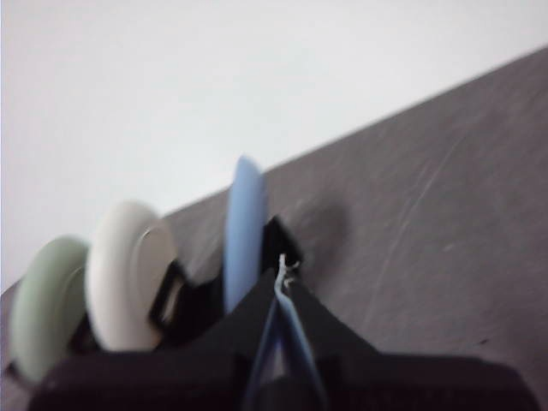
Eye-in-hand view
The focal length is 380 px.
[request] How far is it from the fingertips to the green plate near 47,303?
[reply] Roughly 16.9 inches
